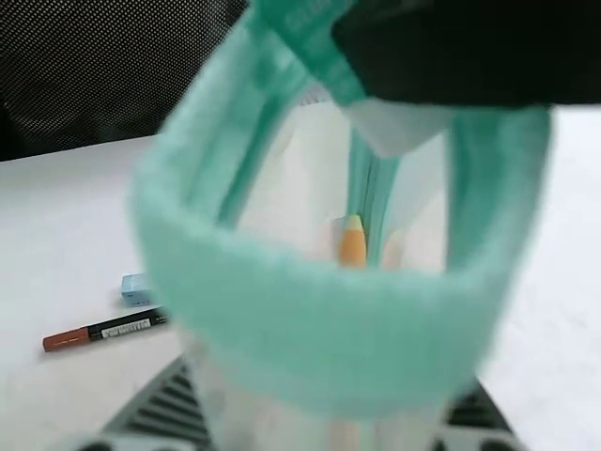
<question>The point at column 555, row 205 vs the blue eraser near column 136, row 287: is the first one farther from the camera?</question>
<answer>Yes.</answer>
<question>Can you tell how far the point at column 149, row 325 is from the camera? (in cm) Leave out the unit.</question>
<answer>27.5</answer>
<question>what depth is the red-brown marker near column 108, row 329 at
(in cm) Leave out the unit.</question>
<answer>26.8</answer>
